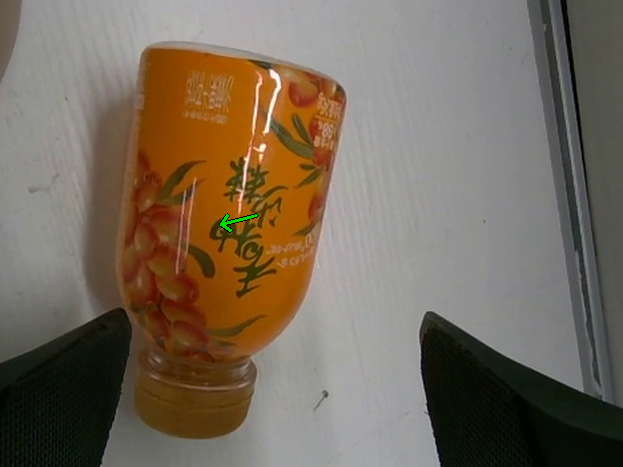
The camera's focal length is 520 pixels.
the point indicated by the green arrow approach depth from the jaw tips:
0.009 m.
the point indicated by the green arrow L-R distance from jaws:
Left by 0.012 m.
